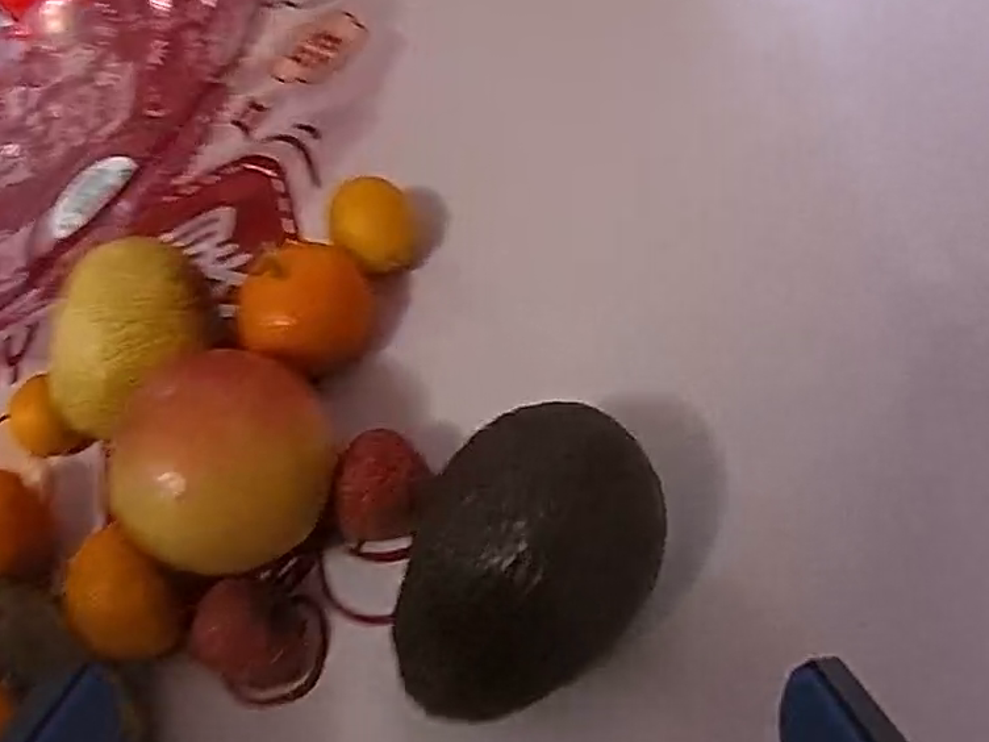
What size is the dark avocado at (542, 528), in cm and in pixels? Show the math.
Actual size ~ 7.5 cm
Edge pixels: (494, 718), (574, 403)
Apparent size = sqrt((574 - 494)**2 + (718 - 403)**2) = 325 px
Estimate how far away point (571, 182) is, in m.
0.271
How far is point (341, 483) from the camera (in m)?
0.212
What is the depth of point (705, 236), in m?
0.244
